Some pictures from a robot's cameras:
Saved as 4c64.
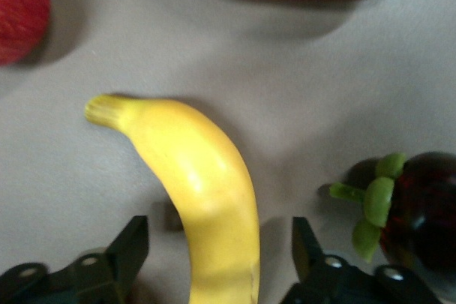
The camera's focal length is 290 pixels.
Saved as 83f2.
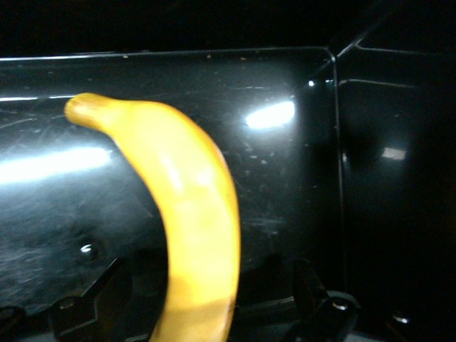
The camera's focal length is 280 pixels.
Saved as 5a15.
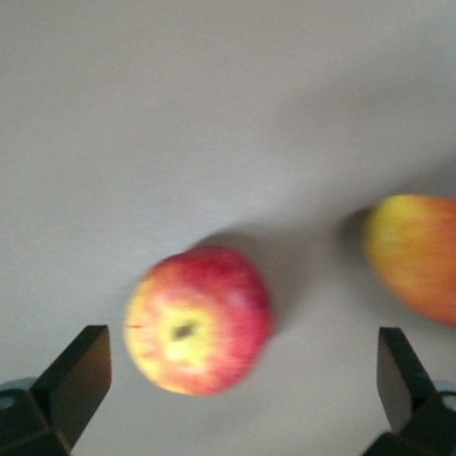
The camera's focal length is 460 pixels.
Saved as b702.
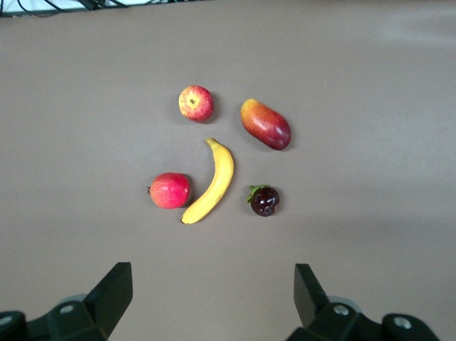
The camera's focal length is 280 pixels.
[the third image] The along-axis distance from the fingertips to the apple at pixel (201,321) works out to 4 cm.
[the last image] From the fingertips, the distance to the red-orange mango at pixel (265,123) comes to 40 cm.
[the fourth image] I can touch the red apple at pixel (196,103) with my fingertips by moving 6 cm to the left, 17 cm up and 39 cm forward.
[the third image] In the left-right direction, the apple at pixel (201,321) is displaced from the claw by 2 cm to the left.
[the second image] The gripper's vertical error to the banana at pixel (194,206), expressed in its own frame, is 5 cm up.
